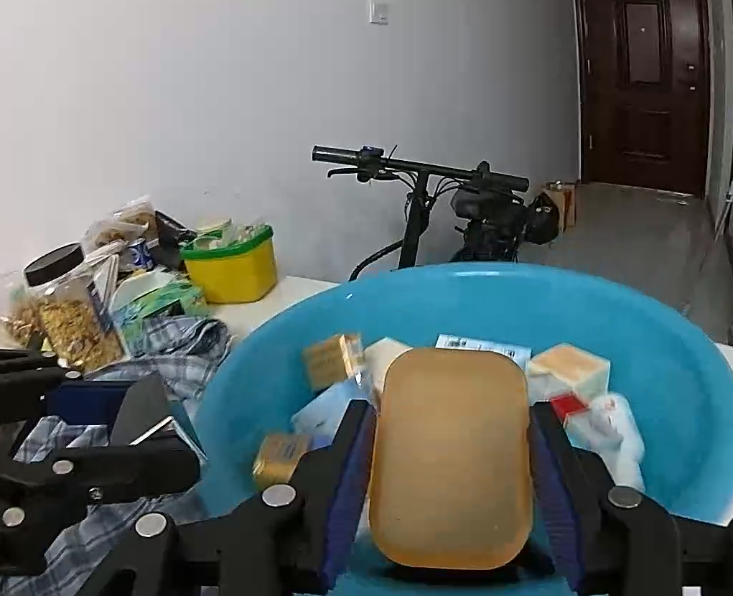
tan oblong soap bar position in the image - (451, 457)
